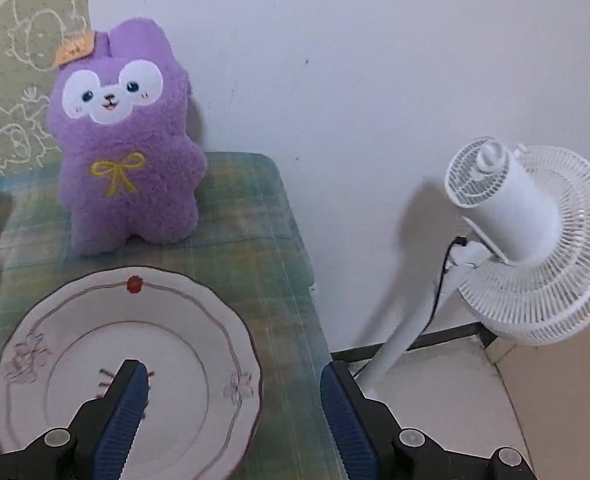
Input: Next, the distance between the spot at pixel (258, 79) and the spot at pixel (402, 26). In meters, please. Tell me briefly.
Output: Just about 0.187 m.
Input: Looking at this photo, is the spot at pixel (151, 423) farther from the camera than the spot at pixel (242, 43)? Return a boolean.
Output: False
Input: Depth ordering question: the spot at pixel (378, 196) in front of the spot at pixel (517, 208) relative to the camera? Return a boolean.
Output: False
Input: Roughly how far is the spot at pixel (242, 43) from the spot at pixel (151, 423) in the actual scene? In meters, please. Tell me briefly.
Output: ~0.360 m
Input: I'd like to know the distance between the spot at pixel (517, 208) and the spot at pixel (378, 196). In meters, please. Tell me briefly.
Output: Just about 0.239 m.
Input: Camera distance of the spot at pixel (258, 79)? In meters, please. Tell me briefly.
Output: 0.370 m from the camera.
Input: I want to know how far the spot at pixel (429, 355) is from the camera. In meters, please. Tell me briefly.
Output: About 1.069 m from the camera.
